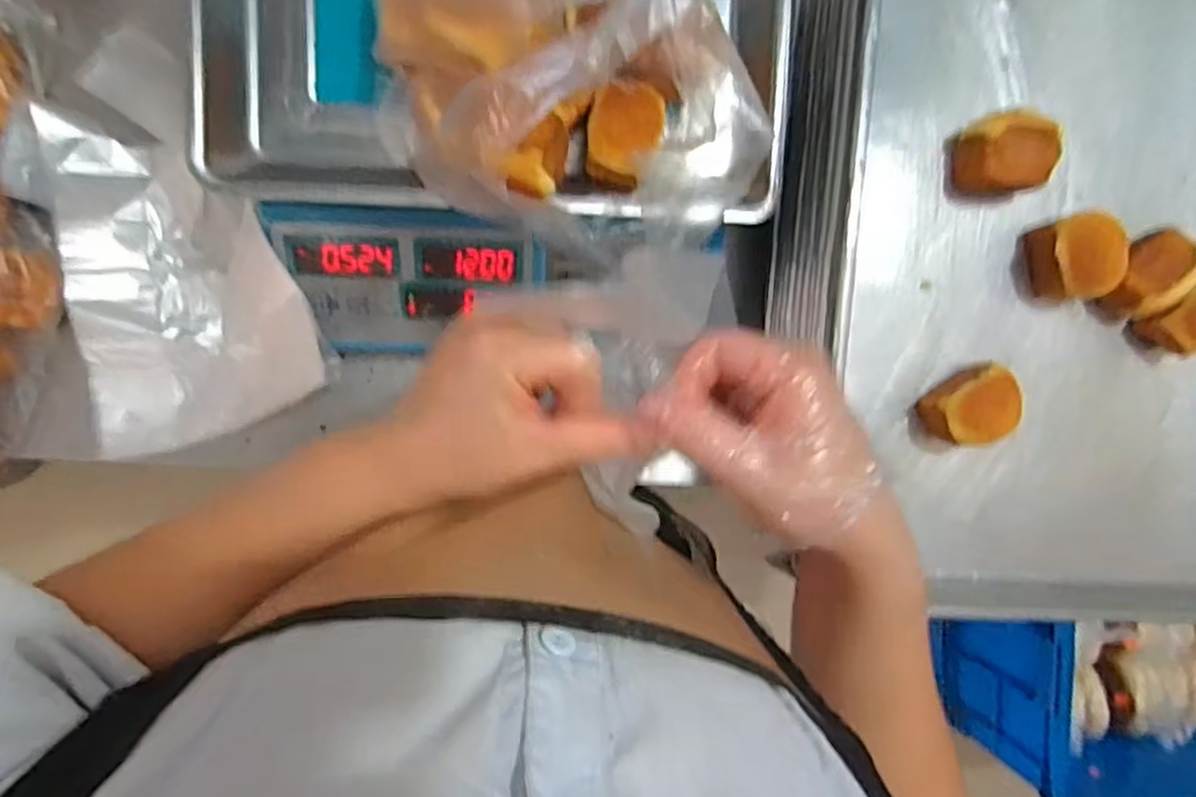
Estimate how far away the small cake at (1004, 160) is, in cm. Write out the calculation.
Edge pixels: (945, 154), (1062, 154)
Physical size ~ 8.2 cm
Size in pixels = 1062 - 945 = 117 px
Focal length ~ 710 px
Depth = focal length * physical size / size in pixels = 710 * 8.2 / 117 = 49.8 cm
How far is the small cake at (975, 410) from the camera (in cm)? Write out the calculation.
Edge pixels: (912, 407), (1023, 407)
Physical size ~ 7.9 cm
Size in pixels = 1023 - 912 = 111 px
Depth = focal length * physical size / size in pixels = 710 * 7.9 / 111 = 50.5 cm
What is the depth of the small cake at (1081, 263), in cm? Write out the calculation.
Edge pixels: (1019, 255), (1130, 255)
Physical size ~ 8.0 cm
Size in pixels = 1130 - 1019 = 111 px
Depth = focal length * physical size / size in pixels = 710 * 8.0 / 111 = 51.2 cm
